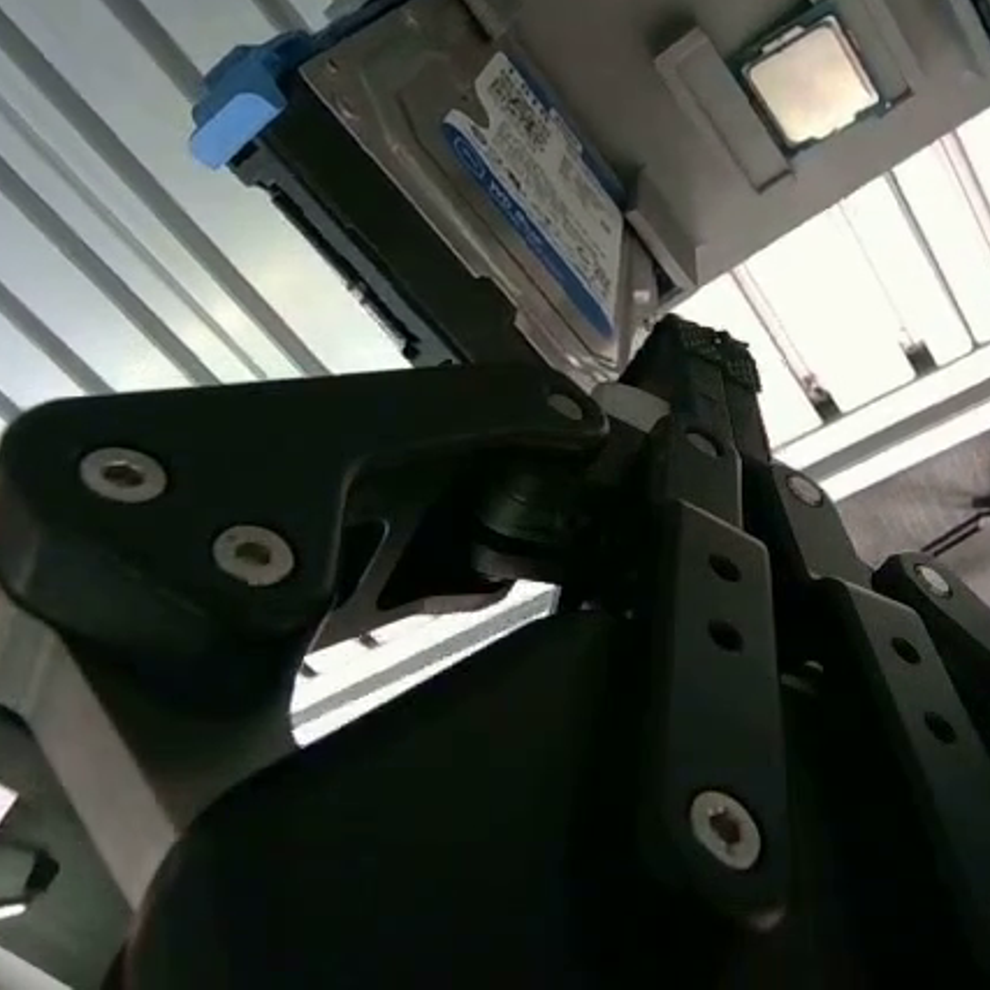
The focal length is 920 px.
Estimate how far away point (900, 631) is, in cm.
9.6
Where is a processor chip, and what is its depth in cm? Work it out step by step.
Position in the image: (810, 84)
Edge pixels: (783, 35), (840, 128)
Apparent size = sqrt((840 - 783)**2 + (128 - 35)**2) = 109 px
True size ~ 3.3 cm
Distance = focal length * true size / apparent size = 920 * 3.3 / 109 = 27.9 cm
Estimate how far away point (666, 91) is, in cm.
28.7
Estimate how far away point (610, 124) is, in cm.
29.3
